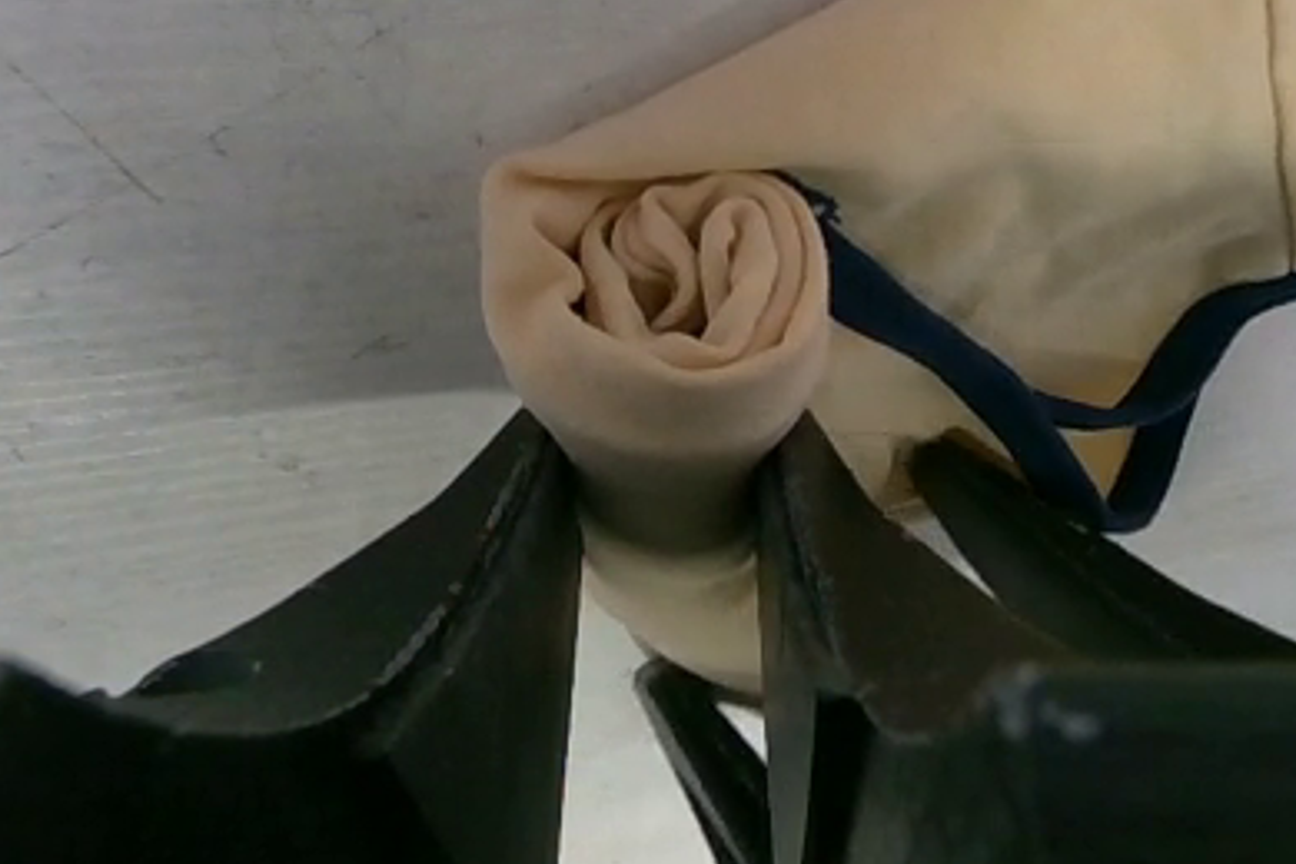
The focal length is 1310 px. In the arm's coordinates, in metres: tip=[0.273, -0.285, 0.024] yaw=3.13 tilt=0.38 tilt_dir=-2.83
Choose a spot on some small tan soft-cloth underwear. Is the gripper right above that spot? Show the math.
Small tan soft-cloth underwear: pixel (1121, 108)
Going straight down, the gripper lands at: (677, 414)
Offset right in the picture: about 0.051 m
Offset up in the picture: about 0.032 m
Picture right, in the arm's axes = (cos(yaw), sin(yaw)) = (cos(3.13), sin(3.13)) = (-1.000, 0.012)
Picture up, in the arm's axes = (-sin(yaw), cos(yaw)) = (-0.012, -1.000)
Move = offset right * picture right + offset up * picture up = 0.051 * (-1.000, 0.012) + 0.032 * (-0.012, -1.000) = (-0.051, -0.031) m
Goal = tip + move = (0.273, -0.285) + (-0.051, -0.031) = (0.222, -0.316) m
Distance to move = sqrt((-0.051)^2 + (-0.031)^2) = 0.060 m
Lined up (within 0.02 m)? 0.060 >= 0.02, so no
